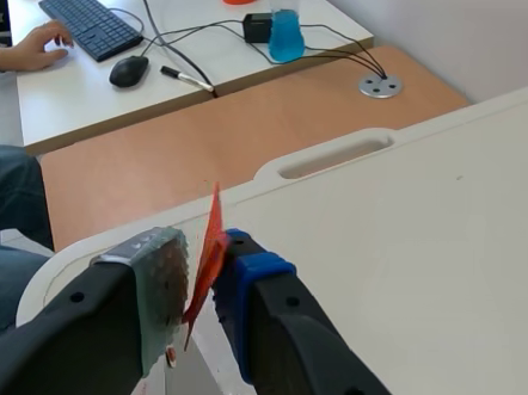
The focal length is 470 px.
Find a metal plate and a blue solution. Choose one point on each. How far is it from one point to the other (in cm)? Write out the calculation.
Metal plate: pixel (373, 86), depth ≈ 81.9 cm
Blue solution: pixel (286, 44), depth ≈ 87.9 cm
Offset across the image ≈ 17.7 cm
Depth offset = 87.9 − 81.9 = 6.0 cm
Total distance = √(offset across the image² + depth offset²) = √(17.7² + 6.0²) = 18.7 cm
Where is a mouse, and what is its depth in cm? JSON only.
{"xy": [129, 71], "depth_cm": 89.9}
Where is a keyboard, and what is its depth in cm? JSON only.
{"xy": [102, 35], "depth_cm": 103.0}
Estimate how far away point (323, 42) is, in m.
0.92
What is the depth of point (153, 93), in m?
0.87
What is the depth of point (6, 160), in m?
1.11
